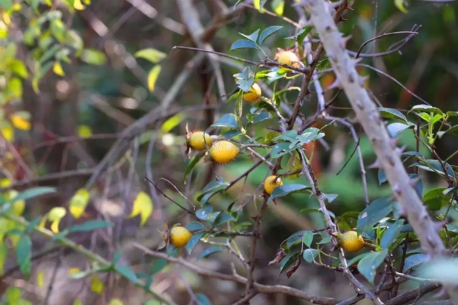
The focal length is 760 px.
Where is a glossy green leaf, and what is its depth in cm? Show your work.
Pixel: (24, 255)
Opposite edges: (23, 235), (25, 277)
Size in pixels = √((25 - 23)² + (277 - 235)²) = 42 px
Physical size ≈ 4.7 cm
Distance = focal length · physical size / size in pixels = 760 · 4.7 / 42 = 85.0 cm
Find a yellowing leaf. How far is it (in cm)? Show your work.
Pixel: (142, 207)
Opposite edges: (140, 225), (143, 191)
Size in pixels = √((143 - 140)² + (225 - 191)²) = 34 px
Physical size ≈ 4.1 cm
Distance = focal length · physical size / size in pixels = 760 · 4.1 / 34 = 91.6 cm
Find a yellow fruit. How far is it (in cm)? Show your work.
Pixel: (350, 241)
Opposite edges: (332, 233), (363, 246)
Size in pixels = √((363 - 332)² + (246 - 233)²) = 34 px
Physical size ≈ 2.7 cm
Distance = focal length · physical size / size in pixels = 760 · 2.7 / 34 = 60.4 cm
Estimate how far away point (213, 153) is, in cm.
64.4
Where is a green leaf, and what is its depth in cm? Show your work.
Pixel: (33, 193)
Opposite edges: (11, 200), (55, 188)
Size in pixels = √((55 - 11)² + (200 - 188)²) = 46 px
Physical size ≈ 5.1 cm
Distance = focal length · physical size / size in pixels = 760 · 5.1 / 46 = 84.3 cm
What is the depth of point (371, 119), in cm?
51.4
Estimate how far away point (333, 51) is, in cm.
52.0
